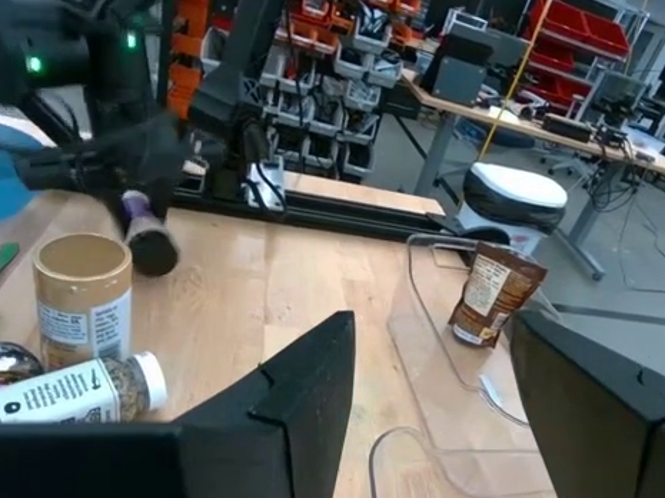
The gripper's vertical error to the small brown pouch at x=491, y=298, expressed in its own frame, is 17 cm down.
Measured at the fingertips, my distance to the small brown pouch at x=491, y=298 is 41 cm.
